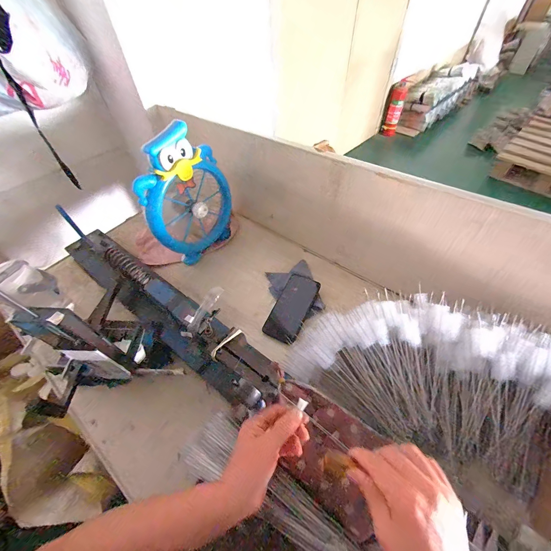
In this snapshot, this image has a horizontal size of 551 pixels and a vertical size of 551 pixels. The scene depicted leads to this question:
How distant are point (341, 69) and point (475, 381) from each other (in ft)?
7.016

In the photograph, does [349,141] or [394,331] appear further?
[349,141]

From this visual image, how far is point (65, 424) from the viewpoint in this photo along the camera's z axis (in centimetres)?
47.9

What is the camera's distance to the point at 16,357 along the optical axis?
868mm

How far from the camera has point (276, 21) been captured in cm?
124.6

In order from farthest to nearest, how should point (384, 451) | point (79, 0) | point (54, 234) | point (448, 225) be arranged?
point (54, 234) → point (79, 0) → point (448, 225) → point (384, 451)

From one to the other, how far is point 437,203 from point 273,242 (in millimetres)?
419

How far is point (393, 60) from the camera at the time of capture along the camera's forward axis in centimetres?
210.2

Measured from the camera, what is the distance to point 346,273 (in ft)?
2.172

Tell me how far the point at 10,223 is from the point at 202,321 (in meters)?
1.096

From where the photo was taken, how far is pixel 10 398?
0.581 meters

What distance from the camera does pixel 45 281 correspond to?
57.7 centimetres

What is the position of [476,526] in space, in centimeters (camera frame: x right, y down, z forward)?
(26.0, 32.5, 34.0)

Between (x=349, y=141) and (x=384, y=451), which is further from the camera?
(x=349, y=141)

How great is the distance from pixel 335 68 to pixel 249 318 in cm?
201.0

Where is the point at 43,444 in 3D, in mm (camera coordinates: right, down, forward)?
(-454, 330, 513)

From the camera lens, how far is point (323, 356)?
1.499 ft

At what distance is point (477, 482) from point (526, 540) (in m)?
0.084

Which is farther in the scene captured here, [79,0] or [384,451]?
[79,0]

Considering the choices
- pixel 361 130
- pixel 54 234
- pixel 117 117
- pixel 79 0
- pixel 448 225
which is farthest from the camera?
pixel 361 130

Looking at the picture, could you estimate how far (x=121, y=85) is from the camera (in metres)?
0.884

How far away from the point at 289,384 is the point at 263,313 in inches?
8.14

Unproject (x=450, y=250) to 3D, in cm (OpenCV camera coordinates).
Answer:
(31.8, -4.6, 47.8)
